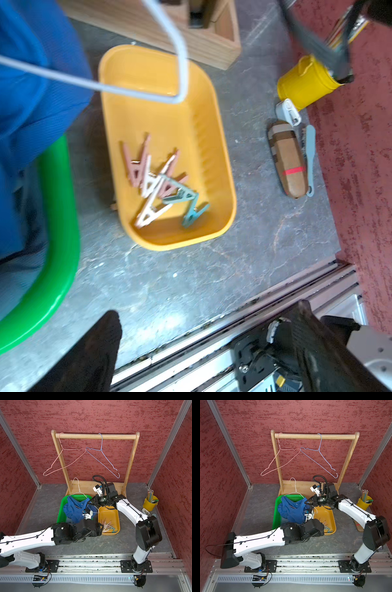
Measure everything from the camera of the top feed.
Question: gripper-frame offset to the yellow tray near (201, 85)? A rough figure will do. Spell it out.
Answer: zero inches left, three inches up, thirteen inches forward

Question: What is the depth value of the brown case near (289, 163)? A rough figure will do. Spell it out.
Answer: eighteen inches

Question: Should the end effector go left or right so it's aligned with the brown case near (289, 163)?
Answer: right

